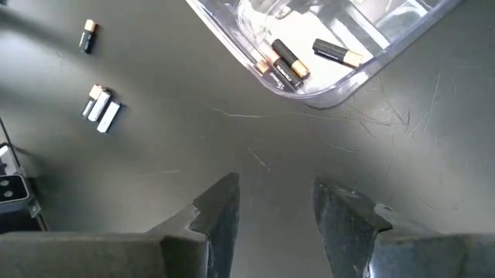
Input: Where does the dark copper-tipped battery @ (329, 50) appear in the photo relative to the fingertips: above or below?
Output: Above
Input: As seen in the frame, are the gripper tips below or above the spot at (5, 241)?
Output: Above
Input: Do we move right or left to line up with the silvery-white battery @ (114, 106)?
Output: Left
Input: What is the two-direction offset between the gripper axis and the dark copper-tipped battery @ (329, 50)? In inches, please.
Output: Right: 2.4 inches, then up: 2.1 inches
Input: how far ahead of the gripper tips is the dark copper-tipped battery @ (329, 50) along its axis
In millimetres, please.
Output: 141 millimetres
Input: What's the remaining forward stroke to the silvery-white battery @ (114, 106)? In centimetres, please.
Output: 21.0 centimetres
